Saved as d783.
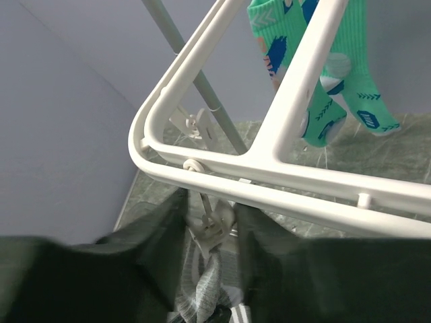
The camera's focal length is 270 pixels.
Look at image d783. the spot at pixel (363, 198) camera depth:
9.6 cm.
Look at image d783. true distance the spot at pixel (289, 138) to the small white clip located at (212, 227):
6.3 cm.
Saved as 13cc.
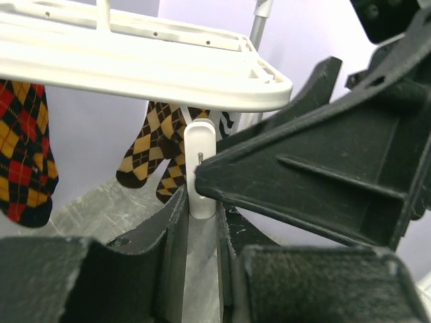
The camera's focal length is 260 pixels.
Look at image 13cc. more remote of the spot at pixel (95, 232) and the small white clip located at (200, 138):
The spot at pixel (95, 232).
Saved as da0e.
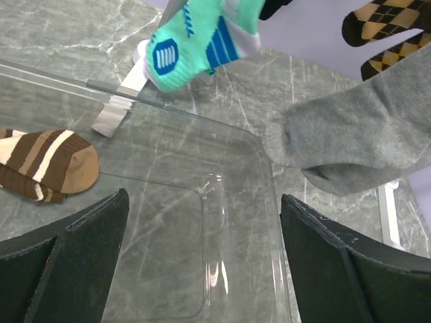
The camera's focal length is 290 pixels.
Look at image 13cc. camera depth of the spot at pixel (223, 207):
11.3 cm.
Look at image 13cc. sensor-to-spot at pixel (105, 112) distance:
69.7 cm.
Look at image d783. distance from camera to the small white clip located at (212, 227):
14.5 cm.
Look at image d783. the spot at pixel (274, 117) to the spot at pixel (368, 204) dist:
6.3 cm.
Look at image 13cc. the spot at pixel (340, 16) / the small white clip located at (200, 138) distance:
57.3 cm.
